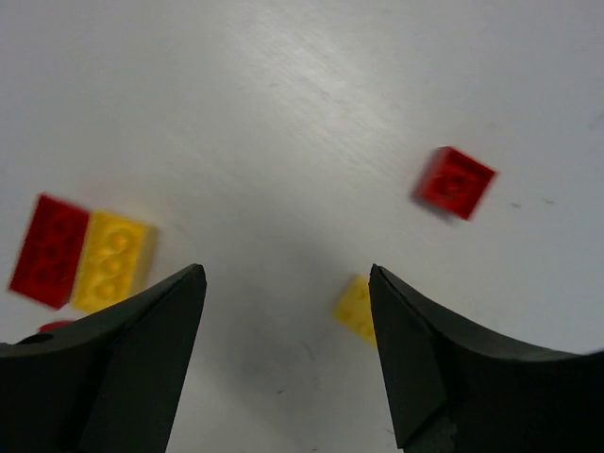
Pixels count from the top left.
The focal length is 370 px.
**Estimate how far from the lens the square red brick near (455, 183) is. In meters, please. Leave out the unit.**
0.211

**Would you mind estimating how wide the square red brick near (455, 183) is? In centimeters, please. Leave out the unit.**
3.7

